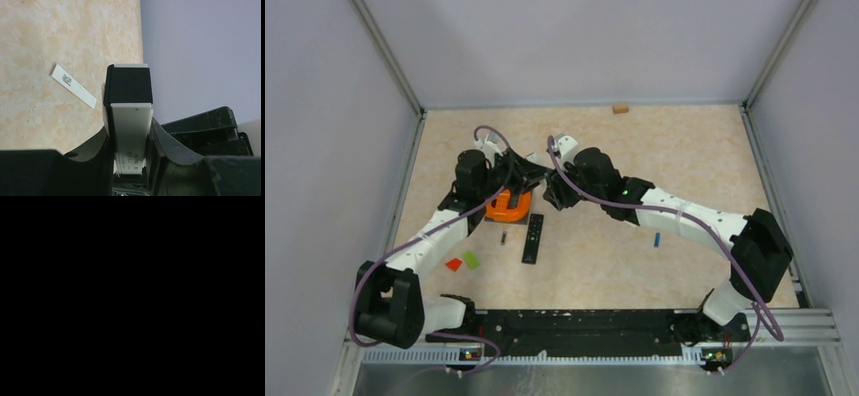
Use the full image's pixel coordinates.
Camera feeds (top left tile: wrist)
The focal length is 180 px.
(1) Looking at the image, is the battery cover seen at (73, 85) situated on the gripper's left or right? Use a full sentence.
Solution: Relative to my fingers, the battery cover seen at (73, 85) is on my left.
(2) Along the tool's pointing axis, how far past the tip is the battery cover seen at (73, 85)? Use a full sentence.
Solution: Only counting the approach direction, the battery cover seen at (73, 85) is forward of the fingertip plane by 18 cm.
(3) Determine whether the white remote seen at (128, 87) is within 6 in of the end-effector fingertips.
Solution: Yes.
